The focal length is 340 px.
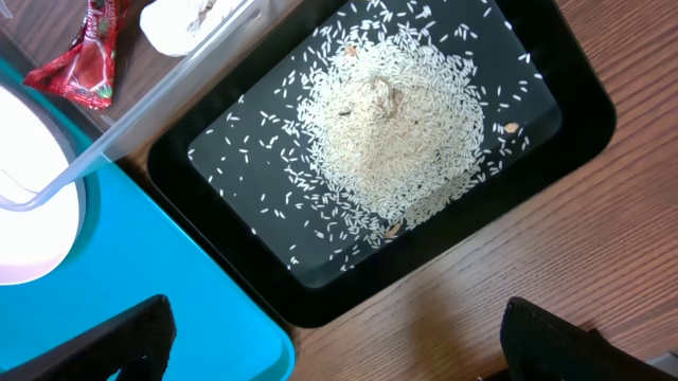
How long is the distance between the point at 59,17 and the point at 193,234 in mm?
190

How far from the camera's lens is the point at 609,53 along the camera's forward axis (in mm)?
232

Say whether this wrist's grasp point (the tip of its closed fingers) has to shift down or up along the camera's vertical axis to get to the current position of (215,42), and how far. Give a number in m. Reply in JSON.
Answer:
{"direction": "up", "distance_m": 0.105}

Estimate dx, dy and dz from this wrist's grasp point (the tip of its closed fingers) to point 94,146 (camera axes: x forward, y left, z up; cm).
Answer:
(8.5, 12.7, 5.7)

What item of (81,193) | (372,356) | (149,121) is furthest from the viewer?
(372,356)

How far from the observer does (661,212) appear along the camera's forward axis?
0.268m

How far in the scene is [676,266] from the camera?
28.2 cm

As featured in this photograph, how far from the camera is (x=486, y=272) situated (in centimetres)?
29.5

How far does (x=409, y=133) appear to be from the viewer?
0.258 m

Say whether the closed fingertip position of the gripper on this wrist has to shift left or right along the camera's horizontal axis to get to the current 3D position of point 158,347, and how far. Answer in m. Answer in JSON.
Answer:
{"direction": "left", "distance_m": 0.046}

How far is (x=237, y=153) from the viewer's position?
10.77 inches

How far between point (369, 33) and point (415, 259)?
6.65 inches

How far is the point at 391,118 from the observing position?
254 mm

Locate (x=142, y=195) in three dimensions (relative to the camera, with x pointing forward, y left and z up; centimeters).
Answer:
(27.9, 15.8, -0.5)

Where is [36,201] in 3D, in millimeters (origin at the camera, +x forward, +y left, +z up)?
(190, 168, -7)

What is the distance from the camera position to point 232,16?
158mm

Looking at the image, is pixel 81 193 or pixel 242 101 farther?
pixel 81 193

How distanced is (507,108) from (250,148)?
196mm

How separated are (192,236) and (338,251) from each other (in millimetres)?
126

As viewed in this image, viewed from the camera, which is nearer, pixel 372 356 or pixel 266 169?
pixel 266 169

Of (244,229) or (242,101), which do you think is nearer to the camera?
(242,101)

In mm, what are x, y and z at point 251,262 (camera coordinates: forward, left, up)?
(281, 69, -61)

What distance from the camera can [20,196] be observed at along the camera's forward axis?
0.286 meters

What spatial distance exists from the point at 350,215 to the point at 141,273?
202mm

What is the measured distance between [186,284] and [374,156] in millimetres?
209

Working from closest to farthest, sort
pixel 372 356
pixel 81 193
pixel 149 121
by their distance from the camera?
pixel 149 121 < pixel 81 193 < pixel 372 356

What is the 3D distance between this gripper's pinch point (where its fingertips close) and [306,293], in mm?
222
